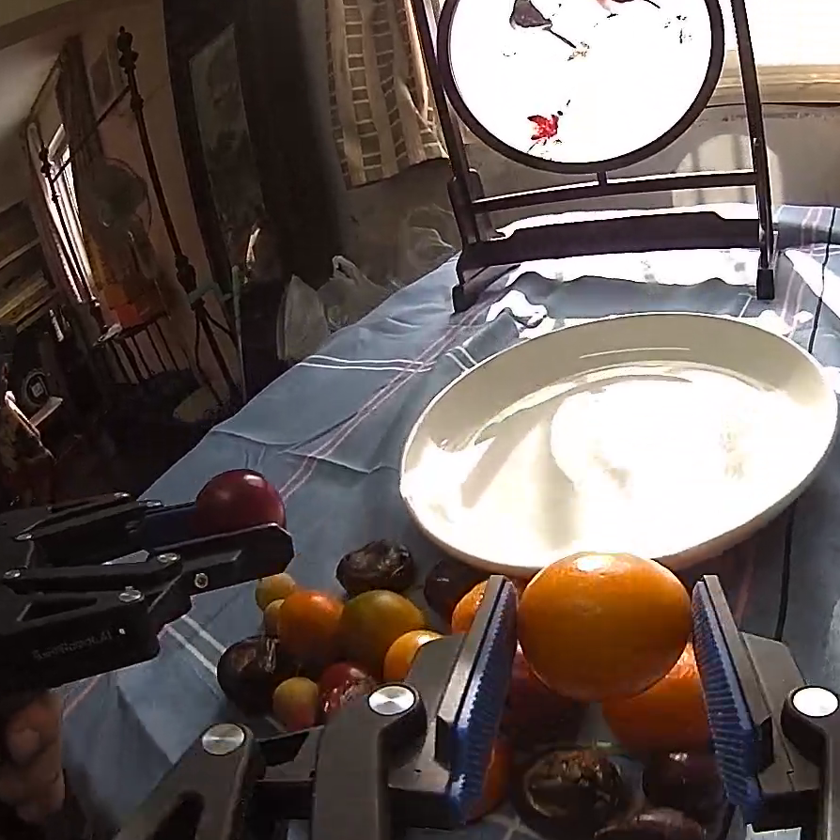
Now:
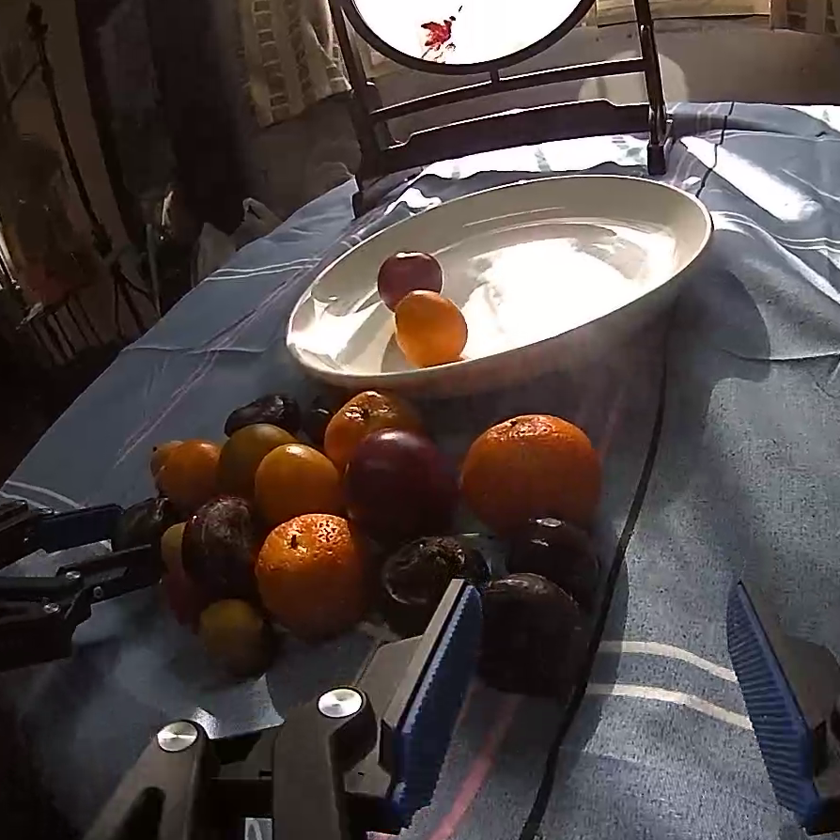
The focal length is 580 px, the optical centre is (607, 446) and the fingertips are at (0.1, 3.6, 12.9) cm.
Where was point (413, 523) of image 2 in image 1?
[545, 727]
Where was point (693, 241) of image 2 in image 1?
[819, 428]
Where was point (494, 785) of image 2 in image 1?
out of view
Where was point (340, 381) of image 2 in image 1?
[464, 559]
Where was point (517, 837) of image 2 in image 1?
out of view
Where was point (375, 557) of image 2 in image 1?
[517, 767]
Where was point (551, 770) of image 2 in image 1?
out of view
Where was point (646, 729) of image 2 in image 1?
out of view
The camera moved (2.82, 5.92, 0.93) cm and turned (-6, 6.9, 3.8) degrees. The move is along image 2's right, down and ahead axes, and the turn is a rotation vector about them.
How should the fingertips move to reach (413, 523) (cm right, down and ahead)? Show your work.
In image 1: (545, 727)
Lens distortion: too large to triangulate
Depth ≈ 19.0 cm
Right of the camera ≈ -6.6 cm
Down from the camera ≈ 2.6 cm
From the fingertips = (right, down, depth) - fingertips = (-6.6, 2.6, 19.0) - (0.1, 3.6, 12.9) = (-6.7, -1.0, 6.1) cm
Would closing now pinch that exact spot? no
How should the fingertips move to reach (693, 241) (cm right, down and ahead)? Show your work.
In image 1: (819, 428)
Lens distortion: too large to triangulate
Depth ≈ 29.8 cm
Right of the camera ≈ 4.7 cm
Down from the camera ≈ -11.1 cm
From the fingertips = (right, down, depth) - fingertips = (4.7, -11.1, 29.8) - (0.1, 3.6, 12.9) = (4.6, -14.7, 16.9) cm
Would closing now pinch that exact spot? no
